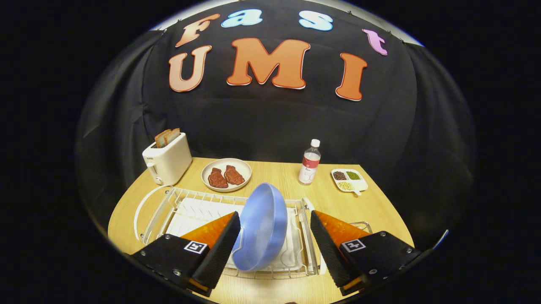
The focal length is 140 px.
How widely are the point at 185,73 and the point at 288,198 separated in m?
0.80

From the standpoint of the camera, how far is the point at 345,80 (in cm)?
47.9

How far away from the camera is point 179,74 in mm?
447

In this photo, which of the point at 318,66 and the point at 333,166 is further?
the point at 333,166

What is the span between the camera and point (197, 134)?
2.125ft

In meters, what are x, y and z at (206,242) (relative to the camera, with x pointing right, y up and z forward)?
(-0.050, -0.073, 0.074)

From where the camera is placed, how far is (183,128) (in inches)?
24.68

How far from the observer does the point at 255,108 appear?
57.6cm

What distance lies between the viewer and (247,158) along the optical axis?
718 millimetres

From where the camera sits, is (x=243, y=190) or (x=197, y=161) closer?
(x=243, y=190)

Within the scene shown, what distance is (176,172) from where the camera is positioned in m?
0.41

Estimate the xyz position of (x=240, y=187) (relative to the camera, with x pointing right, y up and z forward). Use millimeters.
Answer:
(-112, -115, 440)

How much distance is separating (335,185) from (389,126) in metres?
0.53

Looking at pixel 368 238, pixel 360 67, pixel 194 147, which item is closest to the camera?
pixel 368 238

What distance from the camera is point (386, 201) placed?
402mm

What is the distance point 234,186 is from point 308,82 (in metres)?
0.56

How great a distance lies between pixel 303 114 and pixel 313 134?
12.6 centimetres

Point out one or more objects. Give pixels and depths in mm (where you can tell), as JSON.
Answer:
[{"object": "round beige dish", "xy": [226, 174], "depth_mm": 492}, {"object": "counter", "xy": [270, 169], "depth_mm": 584}, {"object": "small white divided tray", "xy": [349, 179], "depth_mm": 509}, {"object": "clear bottle", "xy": [310, 167]}, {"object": "blue plate", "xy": [261, 226]}, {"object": "cream toaster", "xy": [167, 160], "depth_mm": 361}]
